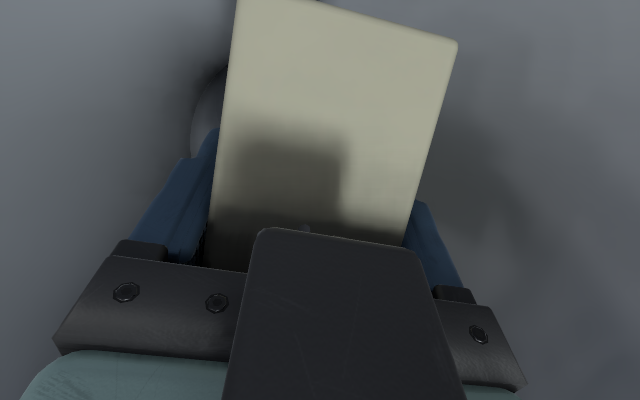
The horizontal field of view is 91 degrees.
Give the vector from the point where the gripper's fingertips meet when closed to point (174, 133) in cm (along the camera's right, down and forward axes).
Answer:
(-14.8, -5.6, 17.7)

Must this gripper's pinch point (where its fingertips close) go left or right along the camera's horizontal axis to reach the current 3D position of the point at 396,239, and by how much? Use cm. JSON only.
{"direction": "right", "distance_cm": 3.3}

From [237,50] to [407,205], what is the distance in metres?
0.071

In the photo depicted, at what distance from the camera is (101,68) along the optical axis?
192 mm

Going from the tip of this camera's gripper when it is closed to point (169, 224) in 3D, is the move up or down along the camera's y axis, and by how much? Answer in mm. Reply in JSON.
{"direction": "down", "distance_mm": 22}

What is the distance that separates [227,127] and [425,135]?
61 mm

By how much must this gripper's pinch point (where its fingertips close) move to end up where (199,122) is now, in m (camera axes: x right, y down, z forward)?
(-0.139, -0.079, 0.221)

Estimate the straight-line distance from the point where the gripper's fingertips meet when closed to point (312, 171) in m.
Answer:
0.059

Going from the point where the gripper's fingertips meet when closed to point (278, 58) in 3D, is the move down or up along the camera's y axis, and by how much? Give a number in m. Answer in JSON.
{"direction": "up", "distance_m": 0.025}

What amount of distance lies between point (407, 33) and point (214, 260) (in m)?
0.092

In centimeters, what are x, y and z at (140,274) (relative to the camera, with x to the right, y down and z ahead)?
(-3.8, 1.6, 6.7)

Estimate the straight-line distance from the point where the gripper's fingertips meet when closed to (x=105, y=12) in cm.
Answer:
13.7

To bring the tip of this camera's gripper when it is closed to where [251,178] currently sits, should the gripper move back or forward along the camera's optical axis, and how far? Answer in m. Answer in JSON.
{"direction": "back", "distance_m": 0.060}

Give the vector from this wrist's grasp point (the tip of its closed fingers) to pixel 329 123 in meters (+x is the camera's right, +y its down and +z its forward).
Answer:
(0.010, -0.008, -0.062)

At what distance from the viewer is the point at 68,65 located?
16.7cm

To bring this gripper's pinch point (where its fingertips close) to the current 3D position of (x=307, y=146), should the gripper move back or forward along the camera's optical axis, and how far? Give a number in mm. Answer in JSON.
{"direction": "back", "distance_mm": 61}

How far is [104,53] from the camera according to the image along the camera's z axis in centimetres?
18.7

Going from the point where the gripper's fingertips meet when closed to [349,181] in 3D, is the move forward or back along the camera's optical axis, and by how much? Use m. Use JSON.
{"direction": "back", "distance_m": 0.056}

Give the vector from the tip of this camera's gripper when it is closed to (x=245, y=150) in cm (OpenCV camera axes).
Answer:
(-1.6, 0.0, -6.2)

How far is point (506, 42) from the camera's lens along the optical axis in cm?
17.4
